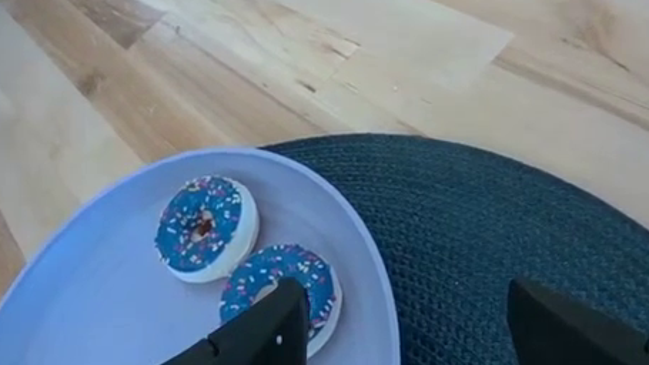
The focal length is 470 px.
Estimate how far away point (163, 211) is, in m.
0.227
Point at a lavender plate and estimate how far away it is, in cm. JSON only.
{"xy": [99, 315], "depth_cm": 21.9}
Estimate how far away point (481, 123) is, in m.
0.210
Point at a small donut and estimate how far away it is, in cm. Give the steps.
Position in the image: (210, 216)
Edges: (168, 268), (245, 190)
Span in the image = √((245 - 168)² + (268 - 190)²) = 110 px
Real span ≈ 4.7 cm
Distance = focal length · real span / span in the image = 470 · 4.7 / 110 = 20.1 cm
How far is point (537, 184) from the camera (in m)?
0.185
